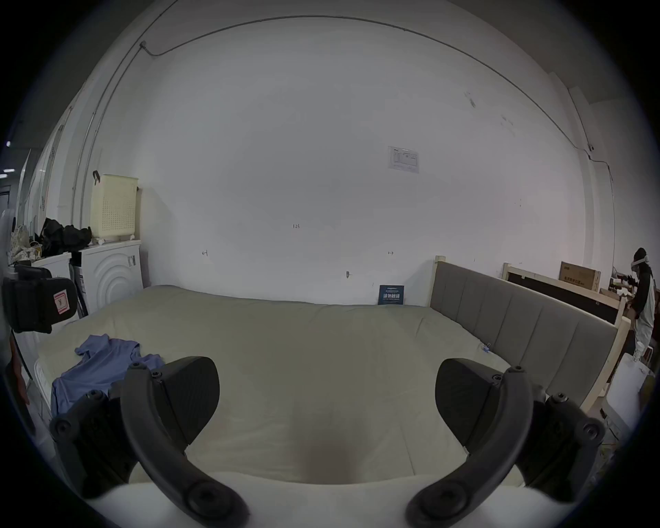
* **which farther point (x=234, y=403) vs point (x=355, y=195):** Point (x=355, y=195).
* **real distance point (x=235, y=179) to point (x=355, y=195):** 77.7 cm.
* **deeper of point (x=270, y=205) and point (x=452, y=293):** Point (x=270, y=205).
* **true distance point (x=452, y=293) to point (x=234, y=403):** 110.7 cm.
